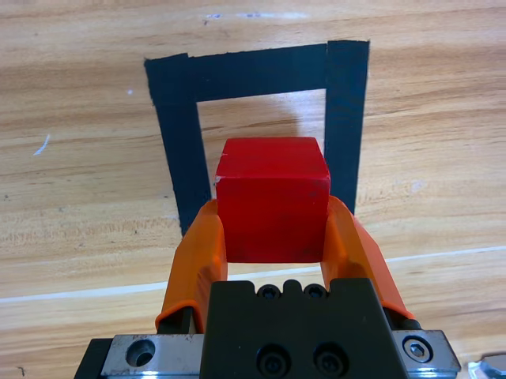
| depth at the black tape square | 5.7 inches |
